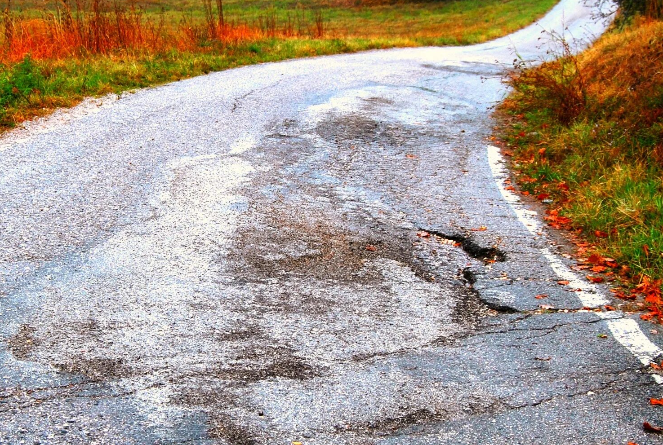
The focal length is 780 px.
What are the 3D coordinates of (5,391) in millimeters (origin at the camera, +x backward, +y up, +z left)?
(-2950, -676, 1300)

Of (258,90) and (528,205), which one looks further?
(258,90)

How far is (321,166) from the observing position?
726cm

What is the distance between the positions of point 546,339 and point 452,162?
4.03 metres

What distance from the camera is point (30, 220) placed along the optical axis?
520 cm

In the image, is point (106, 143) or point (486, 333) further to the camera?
point (106, 143)

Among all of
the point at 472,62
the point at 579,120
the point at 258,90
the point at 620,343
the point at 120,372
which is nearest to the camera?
the point at 120,372

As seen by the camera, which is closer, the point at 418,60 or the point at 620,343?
the point at 620,343

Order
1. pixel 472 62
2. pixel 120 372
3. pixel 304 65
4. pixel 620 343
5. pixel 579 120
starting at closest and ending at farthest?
pixel 120 372, pixel 620 343, pixel 579 120, pixel 304 65, pixel 472 62

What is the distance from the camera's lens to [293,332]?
3.82 meters

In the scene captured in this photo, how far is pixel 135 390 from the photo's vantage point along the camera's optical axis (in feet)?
10.1

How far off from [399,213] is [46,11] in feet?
35.2

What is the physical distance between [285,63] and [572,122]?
709 cm

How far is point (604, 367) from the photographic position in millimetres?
3740

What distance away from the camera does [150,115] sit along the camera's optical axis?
8923mm

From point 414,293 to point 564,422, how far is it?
1.46 meters

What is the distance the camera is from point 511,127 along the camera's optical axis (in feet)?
31.7

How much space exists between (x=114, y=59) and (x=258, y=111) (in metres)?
3.89

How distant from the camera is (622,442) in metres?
3.07

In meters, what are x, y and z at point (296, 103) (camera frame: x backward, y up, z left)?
(-10.17, 1.51, 0.47)

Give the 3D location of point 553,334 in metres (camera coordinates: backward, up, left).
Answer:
(-4.08, -0.57, -1.09)

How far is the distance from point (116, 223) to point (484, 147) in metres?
4.63

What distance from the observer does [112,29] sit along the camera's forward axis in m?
13.4
